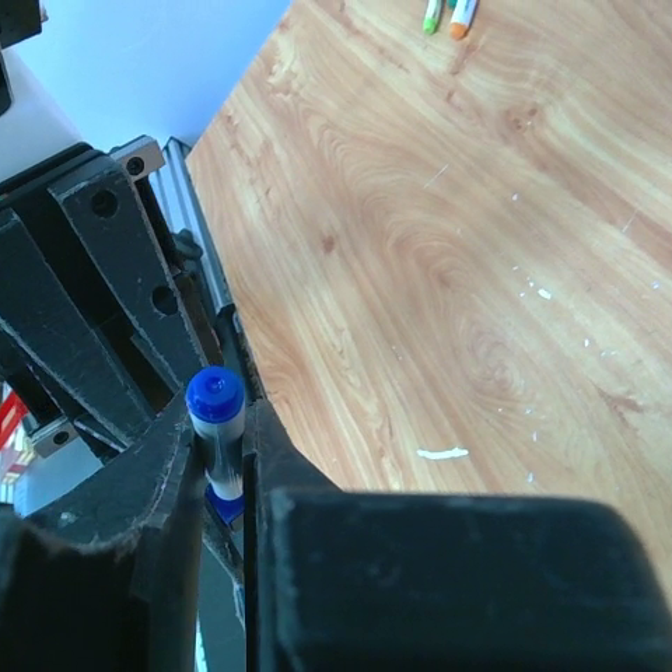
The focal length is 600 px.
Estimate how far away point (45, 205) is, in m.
0.17
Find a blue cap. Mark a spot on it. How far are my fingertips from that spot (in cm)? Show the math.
Where the fingertips would meet: pixel (226, 405), depth ≈ 14.9 cm
Blue cap: pixel (217, 385), depth ≈ 11.3 cm
Ahead = object depth − fingertip depth = 11.3 − 14.9 = -3.6 cm
Right of the fingertips ≈ 0.0 cm
Down from the fingertips ≈ -0.8 cm
Distance = √(ahead² + right² + down²) = √((-3.6)² + 0.0² + (-0.8)²) = 3.7 cm
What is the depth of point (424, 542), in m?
0.03
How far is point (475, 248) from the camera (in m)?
0.38
